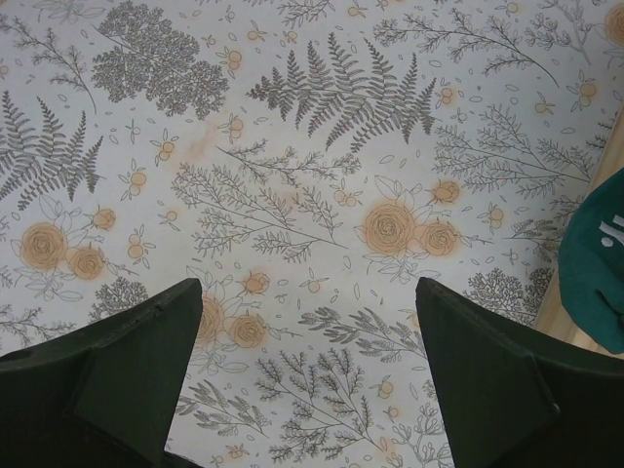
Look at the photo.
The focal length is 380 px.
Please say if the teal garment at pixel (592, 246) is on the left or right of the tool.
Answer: right
